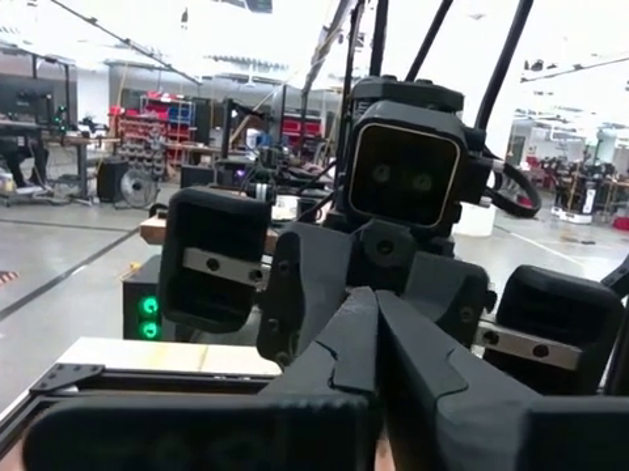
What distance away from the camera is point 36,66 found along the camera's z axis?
5293 millimetres

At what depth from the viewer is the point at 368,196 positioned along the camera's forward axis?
0.650 ft

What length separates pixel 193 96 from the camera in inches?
217.23

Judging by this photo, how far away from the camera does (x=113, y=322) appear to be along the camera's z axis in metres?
2.72

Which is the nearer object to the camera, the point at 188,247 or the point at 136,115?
the point at 188,247

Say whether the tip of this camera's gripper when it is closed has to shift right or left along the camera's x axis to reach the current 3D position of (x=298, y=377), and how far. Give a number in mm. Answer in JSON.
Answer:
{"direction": "left", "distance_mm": 19}

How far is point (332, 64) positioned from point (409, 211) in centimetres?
537.4

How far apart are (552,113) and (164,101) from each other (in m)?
4.93

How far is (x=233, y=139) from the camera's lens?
3.48 metres

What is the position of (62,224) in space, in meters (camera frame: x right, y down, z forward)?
(-2.694, -0.118, 4.679)

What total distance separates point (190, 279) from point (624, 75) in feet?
21.05

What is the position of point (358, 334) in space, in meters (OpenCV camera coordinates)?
(0.008, 0.019, 0.079)

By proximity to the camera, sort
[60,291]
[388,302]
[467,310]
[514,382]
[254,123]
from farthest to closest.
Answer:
[254,123] → [60,291] → [467,310] → [388,302] → [514,382]

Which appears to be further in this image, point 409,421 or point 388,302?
point 388,302

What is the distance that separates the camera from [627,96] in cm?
497.8

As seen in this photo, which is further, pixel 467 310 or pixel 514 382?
pixel 467 310

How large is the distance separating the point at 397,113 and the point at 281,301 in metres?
0.10

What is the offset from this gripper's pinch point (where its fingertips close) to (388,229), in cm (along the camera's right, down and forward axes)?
(1.7, -2.3, 8.1)

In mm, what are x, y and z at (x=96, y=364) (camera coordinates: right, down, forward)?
(-286, 170, 570)

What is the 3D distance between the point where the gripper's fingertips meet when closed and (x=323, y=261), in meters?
0.07

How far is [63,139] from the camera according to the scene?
5255mm

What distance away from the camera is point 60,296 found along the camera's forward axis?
3.00m

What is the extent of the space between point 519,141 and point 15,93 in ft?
20.67

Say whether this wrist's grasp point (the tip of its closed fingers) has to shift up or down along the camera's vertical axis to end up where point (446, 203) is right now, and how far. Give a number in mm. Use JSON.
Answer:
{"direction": "up", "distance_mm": 35}

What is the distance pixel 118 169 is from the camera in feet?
17.32

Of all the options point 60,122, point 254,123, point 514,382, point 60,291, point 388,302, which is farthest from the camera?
point 60,122

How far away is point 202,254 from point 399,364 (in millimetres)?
132
